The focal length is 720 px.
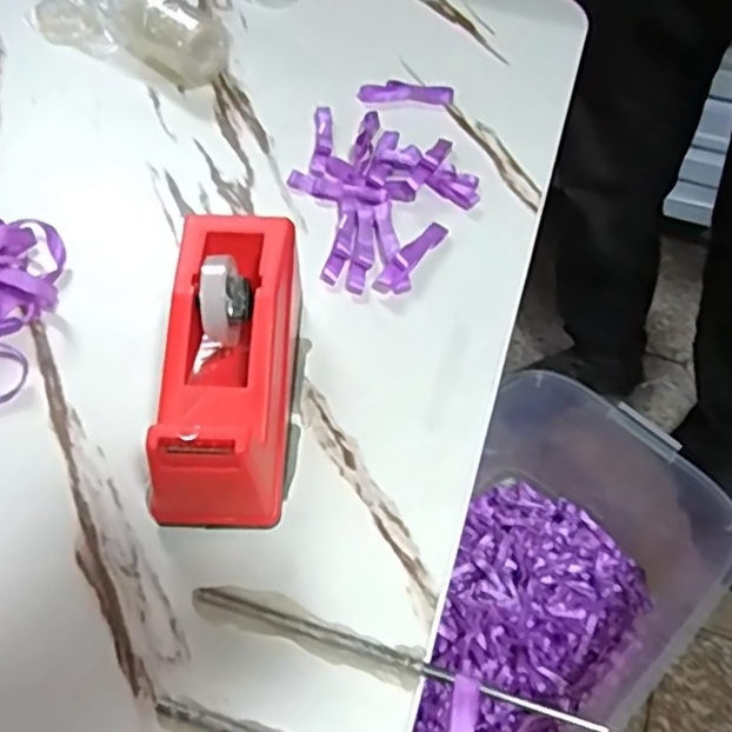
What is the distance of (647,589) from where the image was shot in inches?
40.82

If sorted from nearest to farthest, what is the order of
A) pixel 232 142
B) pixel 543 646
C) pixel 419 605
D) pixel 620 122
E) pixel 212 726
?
pixel 212 726, pixel 419 605, pixel 232 142, pixel 620 122, pixel 543 646

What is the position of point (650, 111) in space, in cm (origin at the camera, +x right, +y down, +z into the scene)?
(31.4, -28.1, 79.5)

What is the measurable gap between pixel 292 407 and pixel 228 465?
0.294ft

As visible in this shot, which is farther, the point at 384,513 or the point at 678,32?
the point at 678,32

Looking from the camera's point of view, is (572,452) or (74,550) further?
(572,452)

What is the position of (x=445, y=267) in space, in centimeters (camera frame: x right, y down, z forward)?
(5.0, -6.2, 45.3)

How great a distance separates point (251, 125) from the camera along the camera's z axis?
1.749ft

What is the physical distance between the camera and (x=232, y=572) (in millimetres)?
336

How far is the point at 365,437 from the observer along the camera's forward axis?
38.0 cm

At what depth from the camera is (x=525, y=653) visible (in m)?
0.930

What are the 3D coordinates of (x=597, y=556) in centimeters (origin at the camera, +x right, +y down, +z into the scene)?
(34.2, 28.1, 106.6)

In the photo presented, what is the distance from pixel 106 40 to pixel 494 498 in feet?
2.651

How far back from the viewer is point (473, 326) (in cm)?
42.7

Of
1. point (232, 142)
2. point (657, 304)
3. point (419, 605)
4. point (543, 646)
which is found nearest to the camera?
point (419, 605)

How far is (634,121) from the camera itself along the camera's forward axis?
802mm

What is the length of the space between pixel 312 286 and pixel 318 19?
1.022 ft

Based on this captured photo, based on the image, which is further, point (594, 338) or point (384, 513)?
point (594, 338)

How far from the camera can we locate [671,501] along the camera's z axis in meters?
1.128

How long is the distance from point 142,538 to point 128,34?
1.398 feet

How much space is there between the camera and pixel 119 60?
57.5 centimetres

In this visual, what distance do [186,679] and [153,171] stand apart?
0.338m

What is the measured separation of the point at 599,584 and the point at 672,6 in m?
0.738
